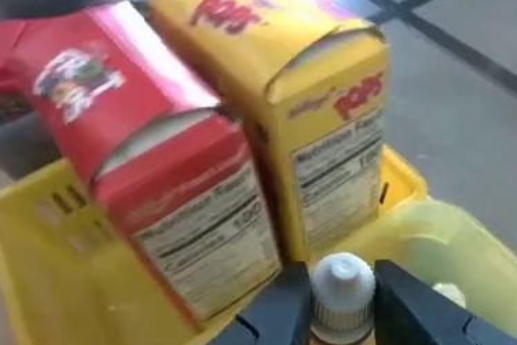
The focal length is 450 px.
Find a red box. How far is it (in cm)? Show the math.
Pixel: (167, 171)
Edge pixels: (90, 187), (203, 81)
Size in pixels = √((203 - 90)² + (187 - 81)²) = 155 px
True size ≈ 3.7 cm
Distance from the camera = focal length · true size / size in pixels = 450 · 3.7 / 155 = 10.7 cm
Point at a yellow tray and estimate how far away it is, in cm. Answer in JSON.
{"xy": [21, 252], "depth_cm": 18.2}
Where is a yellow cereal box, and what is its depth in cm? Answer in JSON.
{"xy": [310, 81], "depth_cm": 11.1}
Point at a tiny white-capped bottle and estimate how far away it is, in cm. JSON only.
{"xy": [340, 294], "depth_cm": 9.5}
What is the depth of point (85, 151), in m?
0.101
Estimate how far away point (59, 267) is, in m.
0.203
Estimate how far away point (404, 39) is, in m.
1.679
